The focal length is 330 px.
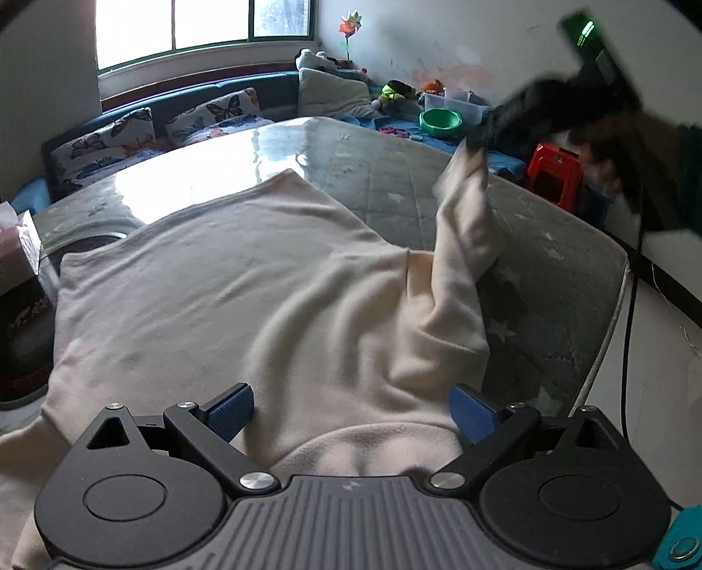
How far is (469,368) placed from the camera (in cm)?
17.0

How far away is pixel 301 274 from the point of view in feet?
0.756

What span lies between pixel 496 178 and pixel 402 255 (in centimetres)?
30.3

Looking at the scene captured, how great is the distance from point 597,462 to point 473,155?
25.8cm

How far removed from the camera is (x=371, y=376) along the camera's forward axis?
0.173m

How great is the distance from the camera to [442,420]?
0.152m

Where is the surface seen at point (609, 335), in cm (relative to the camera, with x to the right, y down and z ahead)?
(20.8, 2.1, 20.3)

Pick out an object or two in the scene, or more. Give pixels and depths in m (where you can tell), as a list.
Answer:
- grey quilted star-pattern table [549, 263]: 0.268 m
- green bowl [440, 122]: 1.683 m
- blue sofa [279, 94]: 1.759 m
- red stool [555, 175]: 1.380 m
- black cable [631, 307]
- cream sweater [220, 298]: 0.209 m

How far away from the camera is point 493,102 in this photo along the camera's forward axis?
1.653 meters

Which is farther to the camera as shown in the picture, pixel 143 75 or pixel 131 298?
pixel 143 75

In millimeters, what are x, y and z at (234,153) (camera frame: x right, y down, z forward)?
(-189, -249, 451)

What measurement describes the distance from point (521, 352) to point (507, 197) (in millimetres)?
274

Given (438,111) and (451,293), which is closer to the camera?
(451,293)

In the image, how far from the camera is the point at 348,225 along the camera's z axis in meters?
0.280

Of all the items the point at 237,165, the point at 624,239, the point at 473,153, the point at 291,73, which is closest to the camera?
the point at 473,153

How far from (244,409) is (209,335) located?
2.80 inches

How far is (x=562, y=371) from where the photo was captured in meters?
0.178

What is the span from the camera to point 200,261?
0.239 m
